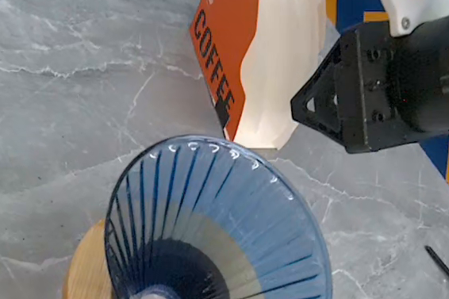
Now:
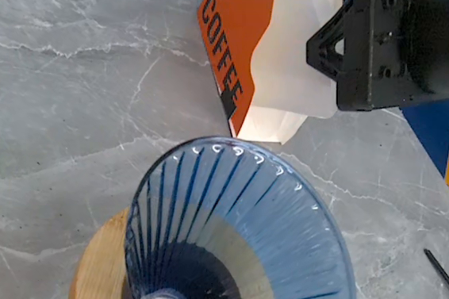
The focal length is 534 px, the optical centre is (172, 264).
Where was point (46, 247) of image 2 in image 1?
[48, 257]
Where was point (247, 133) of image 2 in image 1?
[241, 140]
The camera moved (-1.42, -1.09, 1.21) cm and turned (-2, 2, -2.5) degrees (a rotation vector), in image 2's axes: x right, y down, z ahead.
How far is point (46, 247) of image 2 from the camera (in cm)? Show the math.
Match in image 1: (48, 257)
Lens distortion: small
Without the rotation = (48, 257) rotated by (2, -2, 2.5) degrees = (29, 232)
Parallax in x = 29 − 46 = -17 px
Pixels from centre = 29 − 172 = -143 px
Depth = (focal length × move right − pixels from centre × move ahead) / parallax = (534 × (-1.42) − (-143) × 1.21) / (-17) = (-758.28 − (-173.03)) / (-17) = -585.25 / (-17) = 34.4 cm
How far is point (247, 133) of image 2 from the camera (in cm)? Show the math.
Match in image 1: (241, 140)
Lens distortion: small, but non-square pixels can throw off triangulation
Depth ≈ 45.1 cm
